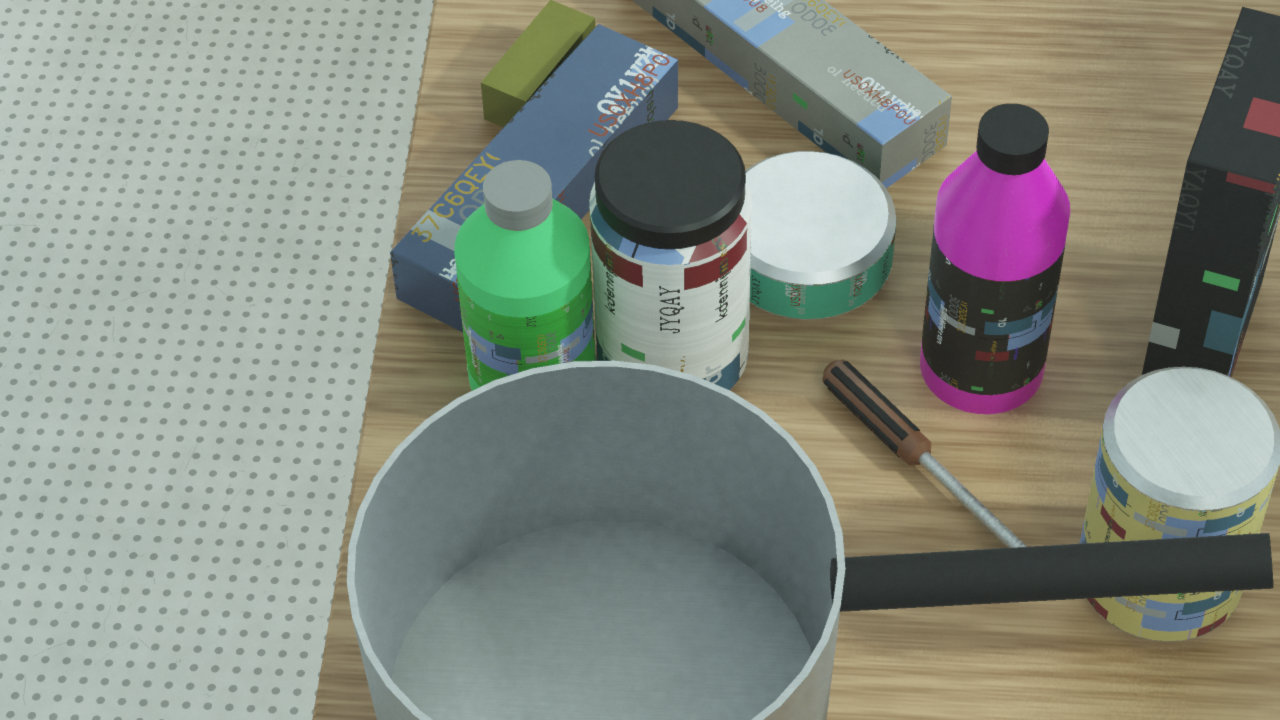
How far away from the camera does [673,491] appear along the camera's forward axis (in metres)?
1.196

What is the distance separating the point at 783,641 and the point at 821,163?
0.257 m

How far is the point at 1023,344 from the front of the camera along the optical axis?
1223 mm

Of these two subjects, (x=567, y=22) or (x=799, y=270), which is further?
(x=567, y=22)

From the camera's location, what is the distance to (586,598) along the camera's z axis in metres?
1.197

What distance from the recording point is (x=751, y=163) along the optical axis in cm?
136.0

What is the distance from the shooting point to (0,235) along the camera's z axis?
89.80 inches

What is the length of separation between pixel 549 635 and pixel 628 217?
188 mm

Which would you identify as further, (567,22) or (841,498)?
(567,22)

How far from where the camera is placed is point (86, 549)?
2082 millimetres

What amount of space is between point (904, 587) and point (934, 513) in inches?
6.51

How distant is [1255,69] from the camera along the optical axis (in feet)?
3.783

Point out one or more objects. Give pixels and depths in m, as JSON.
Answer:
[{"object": "bottle", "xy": [995, 267], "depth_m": 1.176}, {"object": "box", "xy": [1224, 209], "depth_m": 1.136}]

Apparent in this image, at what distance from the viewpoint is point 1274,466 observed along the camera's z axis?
110.8cm

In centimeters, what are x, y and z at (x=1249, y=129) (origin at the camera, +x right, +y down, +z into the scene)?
(25.7, -9.7, 113.2)

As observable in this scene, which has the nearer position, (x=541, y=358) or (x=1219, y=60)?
(x=541, y=358)

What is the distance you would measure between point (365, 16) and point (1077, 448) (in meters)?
1.318

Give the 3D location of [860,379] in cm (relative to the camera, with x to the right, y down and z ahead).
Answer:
(10.3, 0.9, 125.6)
